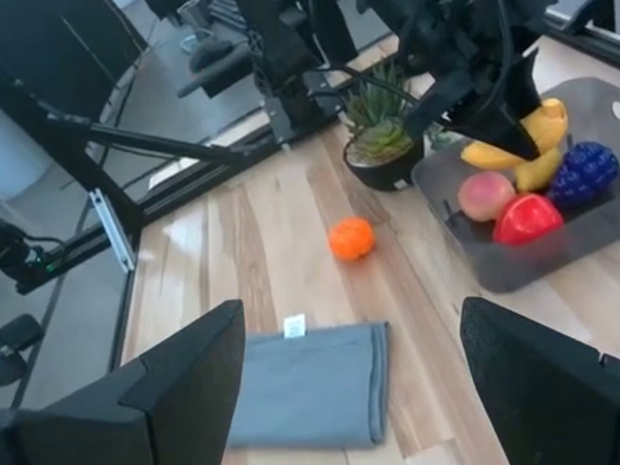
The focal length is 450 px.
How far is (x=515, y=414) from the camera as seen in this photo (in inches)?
3.25

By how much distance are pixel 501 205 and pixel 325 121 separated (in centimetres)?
39.0

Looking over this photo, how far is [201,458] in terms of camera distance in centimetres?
7.7

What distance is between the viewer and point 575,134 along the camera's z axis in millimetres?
465

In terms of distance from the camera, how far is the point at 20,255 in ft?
2.72

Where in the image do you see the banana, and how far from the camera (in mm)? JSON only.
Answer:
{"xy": [543, 125], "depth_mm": 365}

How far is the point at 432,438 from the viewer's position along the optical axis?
35.3 centimetres

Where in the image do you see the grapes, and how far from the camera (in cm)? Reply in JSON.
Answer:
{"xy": [581, 173], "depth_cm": 40.4}

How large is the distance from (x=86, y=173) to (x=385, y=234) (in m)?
0.51

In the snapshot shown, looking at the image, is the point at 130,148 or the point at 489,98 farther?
the point at 130,148

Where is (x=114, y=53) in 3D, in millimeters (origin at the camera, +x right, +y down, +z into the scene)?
(-2044, -1870, 4701)

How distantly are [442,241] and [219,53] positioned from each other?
83.1 centimetres

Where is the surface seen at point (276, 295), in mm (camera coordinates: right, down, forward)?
(-41, 76, 544)

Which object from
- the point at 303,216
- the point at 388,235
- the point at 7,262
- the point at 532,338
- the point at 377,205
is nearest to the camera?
the point at 532,338

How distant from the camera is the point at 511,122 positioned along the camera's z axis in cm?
35.8

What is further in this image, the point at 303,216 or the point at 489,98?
the point at 303,216

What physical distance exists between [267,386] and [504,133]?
0.32 meters

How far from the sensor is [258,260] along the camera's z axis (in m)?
0.60

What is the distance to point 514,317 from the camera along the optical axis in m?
0.09
